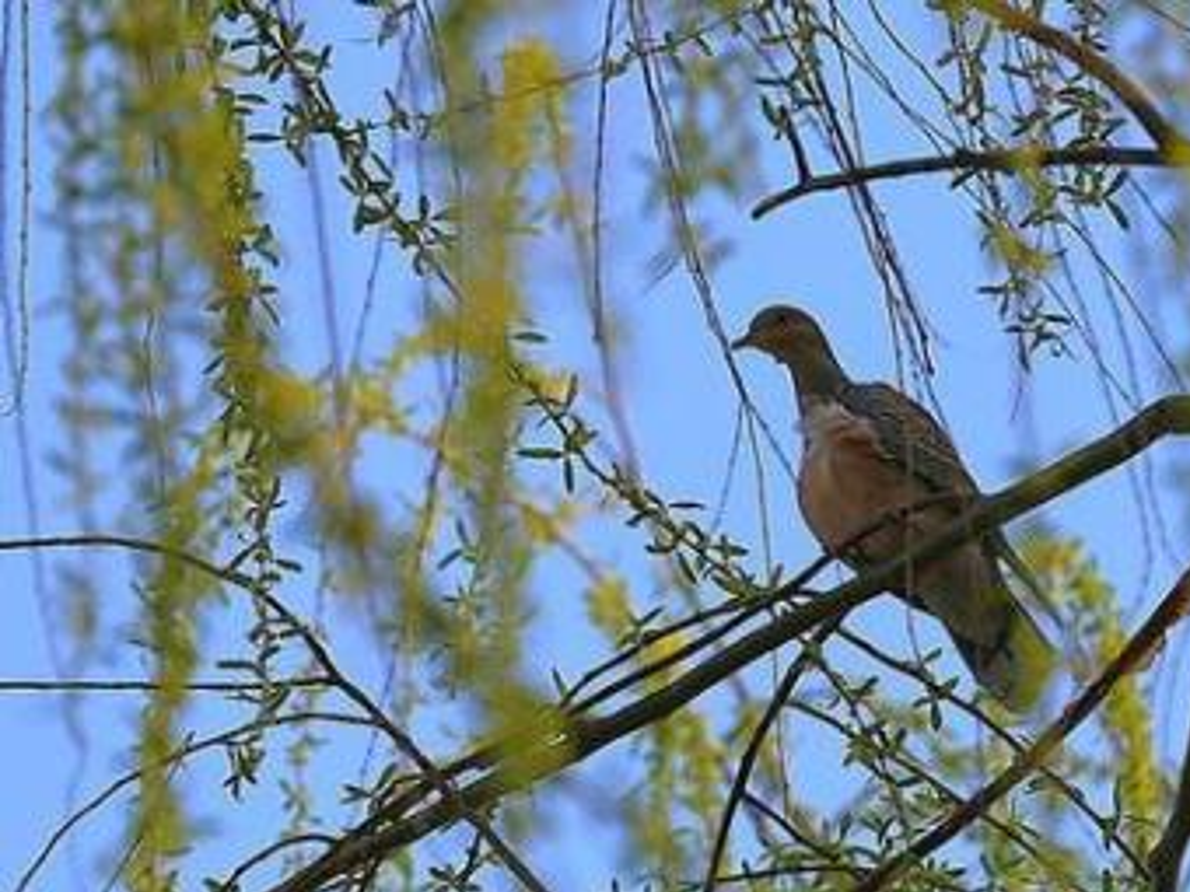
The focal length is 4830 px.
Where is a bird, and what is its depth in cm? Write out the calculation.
Location: (901, 505)
Edge pixels: (764, 309), (1037, 697)
Apparent size = √((1037 − 764)² + (697 − 309)²) = 474 px
Actual size ≈ 29.0 cm
Distance from the camera = focal length × actual size ÷ apparent size = 4830 × 29.0 ÷ 474 = 295.5 cm
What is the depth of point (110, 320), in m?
1.79
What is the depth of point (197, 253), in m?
1.78
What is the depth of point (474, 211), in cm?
172.2
